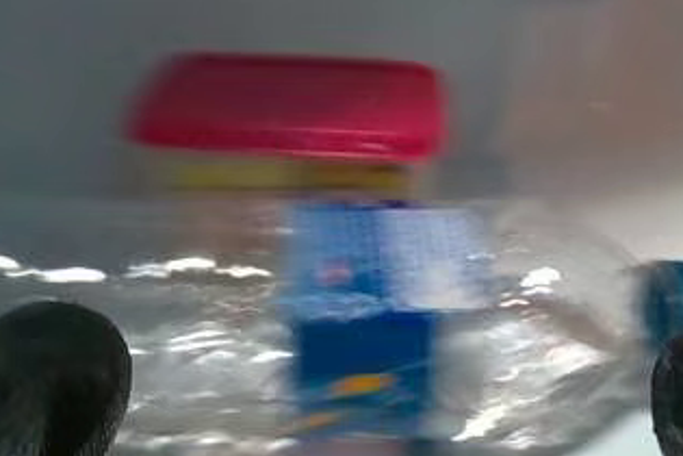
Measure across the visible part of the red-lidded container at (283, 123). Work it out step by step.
Actual size ≈ 8.6 cm
Edges: (131, 120), (443, 128)
Apparent size = √((443 − 131)² + (128 − 120)²) = 312 px
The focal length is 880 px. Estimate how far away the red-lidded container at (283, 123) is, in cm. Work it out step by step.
Distance = focal length × actual size ÷ apparent size = 880 × 8.6 ÷ 312 = 24.3 cm
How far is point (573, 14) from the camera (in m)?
0.381
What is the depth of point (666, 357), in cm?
9.8
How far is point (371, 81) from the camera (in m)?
0.265
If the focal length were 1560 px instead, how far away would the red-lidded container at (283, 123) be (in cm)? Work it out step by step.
Distance = focal length × actual size ÷ apparent size = 1560 × 8.6 ÷ 312 = 43.0 cm
